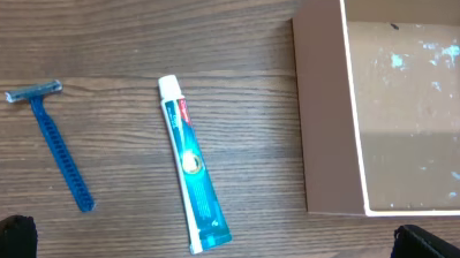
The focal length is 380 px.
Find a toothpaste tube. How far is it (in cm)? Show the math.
Pixel: (209, 232)
Opposite edges: (159, 87), (212, 247)
Apparent size = √((212 - 159)² + (247 - 87)²) = 169 px
Physical size ≈ 13.5 cm
Depth = focal length × physical size / apparent size = 380 × 13.5 / 169 = 30.4 cm
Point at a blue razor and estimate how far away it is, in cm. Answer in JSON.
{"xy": [32, 92], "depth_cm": 30.3}
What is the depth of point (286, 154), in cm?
32.8
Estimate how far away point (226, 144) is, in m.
0.325
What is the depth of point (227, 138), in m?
0.326
